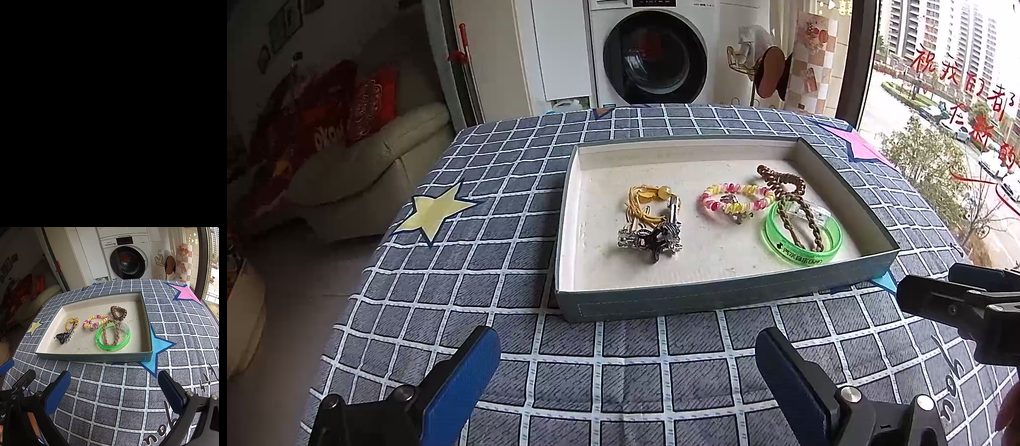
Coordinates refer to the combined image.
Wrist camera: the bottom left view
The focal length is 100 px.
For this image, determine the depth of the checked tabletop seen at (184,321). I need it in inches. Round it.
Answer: ~8 inches
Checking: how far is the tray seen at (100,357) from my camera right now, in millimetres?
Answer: ~186 millimetres
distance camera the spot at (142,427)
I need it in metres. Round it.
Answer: ~0.11 metres
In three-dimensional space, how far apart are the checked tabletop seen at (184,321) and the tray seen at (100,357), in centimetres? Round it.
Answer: ~23 centimetres
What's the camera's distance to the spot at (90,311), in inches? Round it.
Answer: ~13 inches
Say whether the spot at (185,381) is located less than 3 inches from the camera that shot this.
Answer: no
